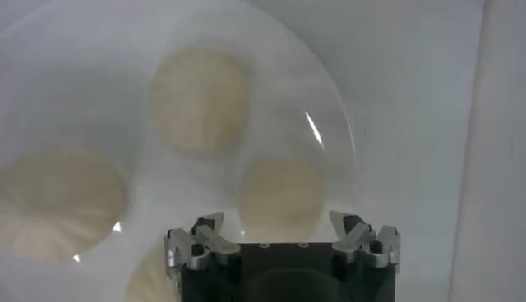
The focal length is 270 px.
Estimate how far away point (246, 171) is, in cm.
25.0
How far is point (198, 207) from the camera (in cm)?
23.9
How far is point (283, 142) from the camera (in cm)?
25.8
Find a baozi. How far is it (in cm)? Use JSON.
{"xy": [281, 187], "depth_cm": 26.1}
